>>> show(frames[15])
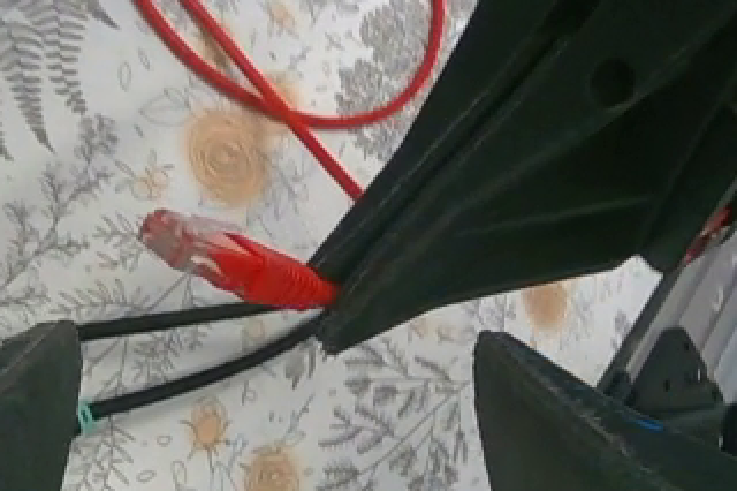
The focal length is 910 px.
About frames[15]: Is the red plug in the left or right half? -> Left.
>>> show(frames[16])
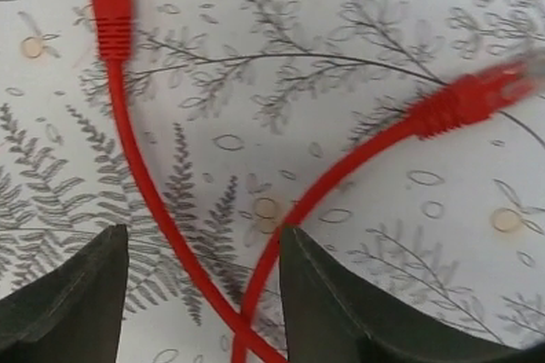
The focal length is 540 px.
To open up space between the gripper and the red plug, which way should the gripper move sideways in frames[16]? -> Left.
